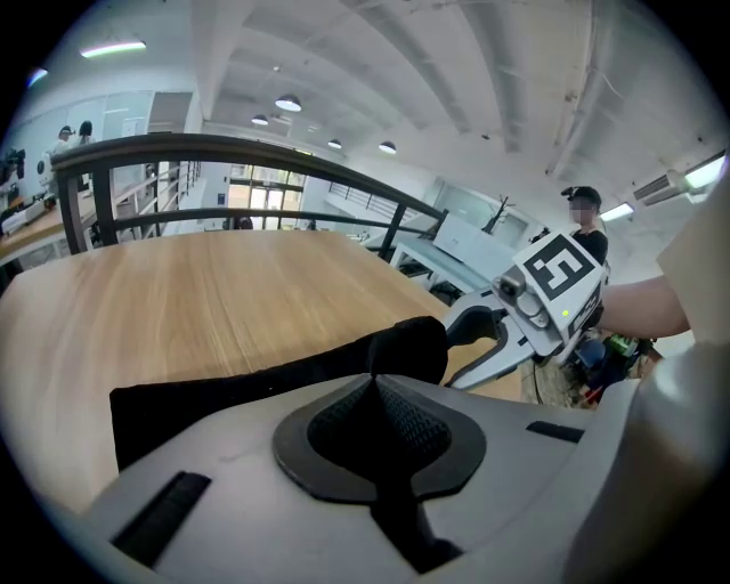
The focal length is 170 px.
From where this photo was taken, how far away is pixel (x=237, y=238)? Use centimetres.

38.7cm

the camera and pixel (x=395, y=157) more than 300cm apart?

yes

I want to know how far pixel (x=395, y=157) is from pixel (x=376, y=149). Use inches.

33.4in

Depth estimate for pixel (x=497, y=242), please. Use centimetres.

90.3cm

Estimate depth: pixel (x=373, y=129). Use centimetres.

486.8cm

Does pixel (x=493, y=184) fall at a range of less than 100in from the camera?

no

